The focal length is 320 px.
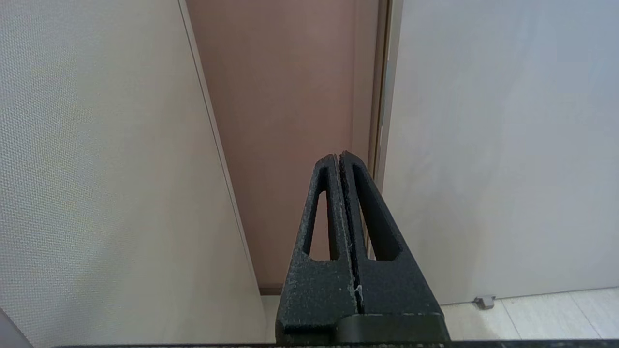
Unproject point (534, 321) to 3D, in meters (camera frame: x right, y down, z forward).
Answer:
(0.590, 0.376, 0.816)

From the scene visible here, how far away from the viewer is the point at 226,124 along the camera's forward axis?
0.642m

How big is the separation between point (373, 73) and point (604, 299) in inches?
35.62

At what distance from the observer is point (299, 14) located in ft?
1.673

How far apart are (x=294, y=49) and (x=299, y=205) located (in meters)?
0.358

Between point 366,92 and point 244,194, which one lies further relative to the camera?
point 244,194

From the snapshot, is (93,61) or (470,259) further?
(470,259)

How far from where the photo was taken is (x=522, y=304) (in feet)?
2.783

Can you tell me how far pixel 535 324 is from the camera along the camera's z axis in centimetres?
81.0

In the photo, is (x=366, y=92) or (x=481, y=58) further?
(x=366, y=92)

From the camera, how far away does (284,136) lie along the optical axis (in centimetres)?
65.1

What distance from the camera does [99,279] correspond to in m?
0.251

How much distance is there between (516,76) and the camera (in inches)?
19.19

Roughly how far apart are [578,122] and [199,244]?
65.8cm

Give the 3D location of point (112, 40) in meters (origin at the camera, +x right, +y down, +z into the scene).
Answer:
(-0.174, -0.121, 0.274)

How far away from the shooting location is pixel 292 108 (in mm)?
611

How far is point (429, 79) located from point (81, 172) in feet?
1.532
